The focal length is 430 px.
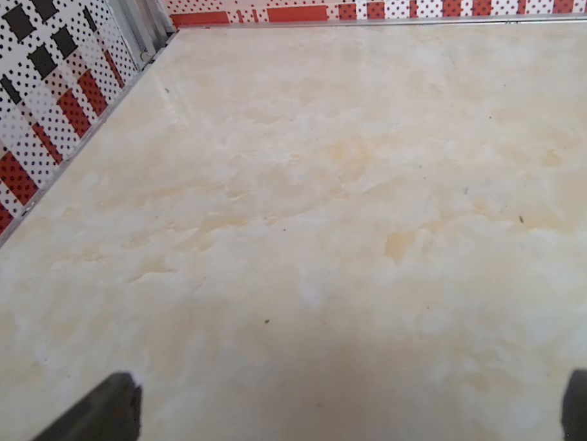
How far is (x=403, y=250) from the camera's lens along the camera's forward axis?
0.785ft

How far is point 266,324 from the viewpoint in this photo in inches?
9.14

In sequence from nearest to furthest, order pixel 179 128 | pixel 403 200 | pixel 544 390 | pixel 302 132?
pixel 544 390 < pixel 403 200 < pixel 302 132 < pixel 179 128

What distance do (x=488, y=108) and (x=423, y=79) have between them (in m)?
0.06

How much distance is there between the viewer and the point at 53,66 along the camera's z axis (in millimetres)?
404

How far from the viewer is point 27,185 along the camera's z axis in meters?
0.40

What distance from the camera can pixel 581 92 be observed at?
28.4cm

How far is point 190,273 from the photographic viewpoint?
261mm

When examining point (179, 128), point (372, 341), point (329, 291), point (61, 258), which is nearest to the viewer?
point (372, 341)

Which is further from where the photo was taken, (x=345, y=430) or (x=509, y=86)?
(x=509, y=86)

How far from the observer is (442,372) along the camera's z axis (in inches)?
7.82

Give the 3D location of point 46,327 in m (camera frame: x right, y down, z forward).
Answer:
(-0.127, 0.049, 0.260)

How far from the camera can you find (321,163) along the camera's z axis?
0.29 m

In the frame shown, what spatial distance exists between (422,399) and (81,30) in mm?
423

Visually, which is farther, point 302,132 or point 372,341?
point 302,132

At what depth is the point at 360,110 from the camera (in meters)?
0.32

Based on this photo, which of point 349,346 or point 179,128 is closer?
point 349,346

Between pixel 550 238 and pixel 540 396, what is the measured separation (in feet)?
0.26

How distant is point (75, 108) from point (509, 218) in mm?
394

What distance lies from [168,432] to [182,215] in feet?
0.39

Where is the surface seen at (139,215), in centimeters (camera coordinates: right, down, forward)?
(-9.5, -0.6, 29.7)

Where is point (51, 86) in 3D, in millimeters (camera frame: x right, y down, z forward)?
(-210, -114, 405)

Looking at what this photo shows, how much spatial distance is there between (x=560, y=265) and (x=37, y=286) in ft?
0.94
